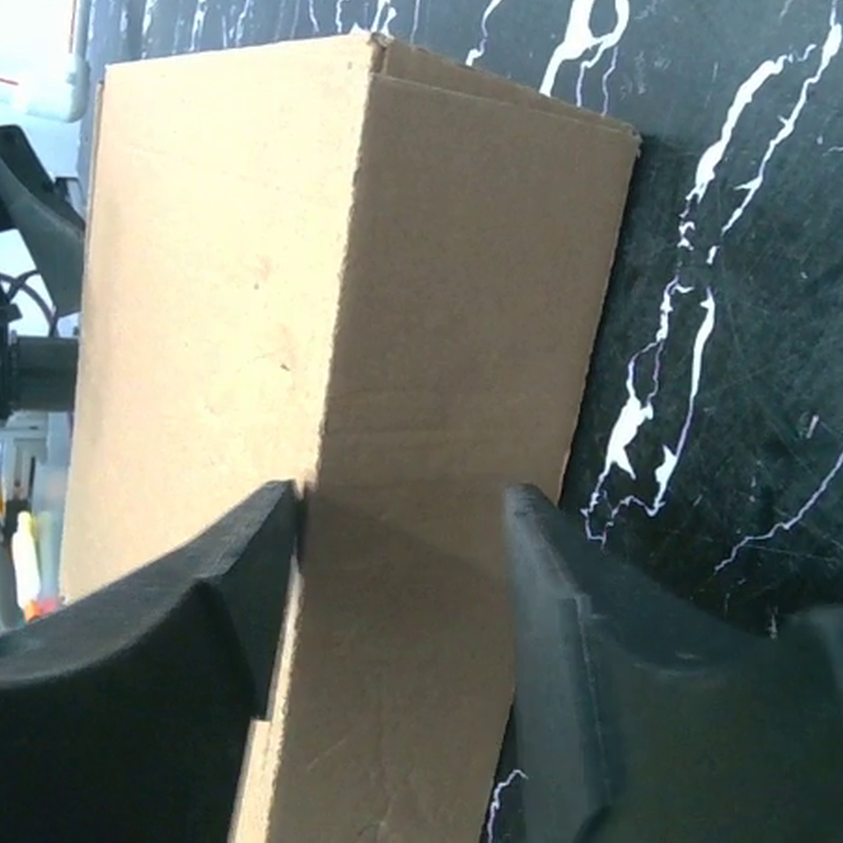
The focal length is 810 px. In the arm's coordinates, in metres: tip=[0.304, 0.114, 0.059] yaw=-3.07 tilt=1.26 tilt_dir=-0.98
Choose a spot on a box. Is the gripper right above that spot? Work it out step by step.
Box: at (357, 204)
Where the gripper would land: (395, 499)
Gap right in the image ≈ 0.015 m, after correcting for the viewing angle (in raw pixels, the point is left of the landing spot)
Gap up in the image ≈ 0.049 m
Image right, in the arm's axes = (cos(yaw), sin(yaw)) = (cos(-3.07), sin(-3.07)) = (-0.997, -0.072)
Image up, in the arm's axes = (-sin(yaw), cos(yaw)) = (0.072, -0.997)
Move = gap right · image right + gap up · image up = 0.015 · (-0.997, -0.072) + 0.049 · (0.072, -0.997) = (-0.011, -0.050) m
New position = tip + move = (0.304, 0.114) + (-0.011, -0.050) = (0.293, 0.064) m
Length of the move = √((-0.011)² + (-0.050)²) = 0.051 m
Lined up (within 0.02 m)? 0.051 ≥ 0.02, so no
